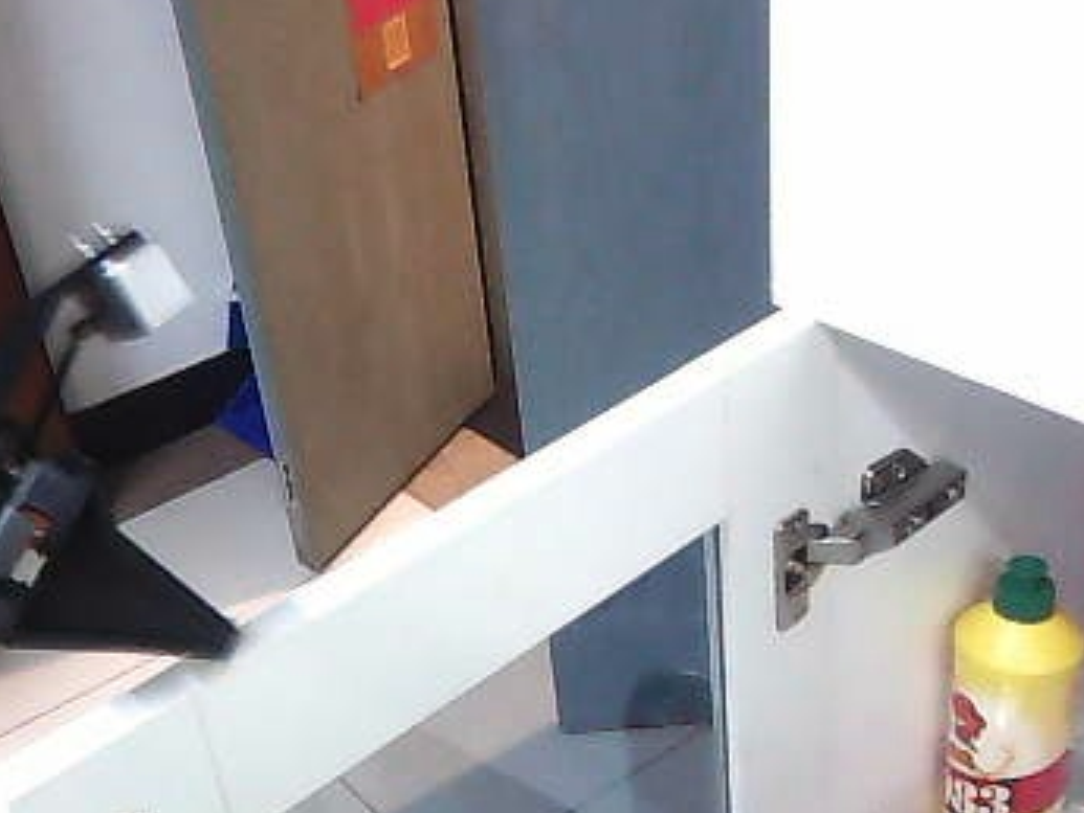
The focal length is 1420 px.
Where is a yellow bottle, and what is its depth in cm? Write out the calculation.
Pixel: (1016, 648)
Edges: (951, 706), (1073, 715)
Size in pixels = sqrt((1073 - 951)**2 + (715 - 706)**2) = 122 px
True size ~ 6.0 cm
Depth = focal length * true size / size in pixels = 1420 * 6.0 / 122 = 69.8 cm
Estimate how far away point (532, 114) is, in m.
1.310
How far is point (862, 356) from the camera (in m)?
0.621
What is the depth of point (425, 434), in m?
2.264
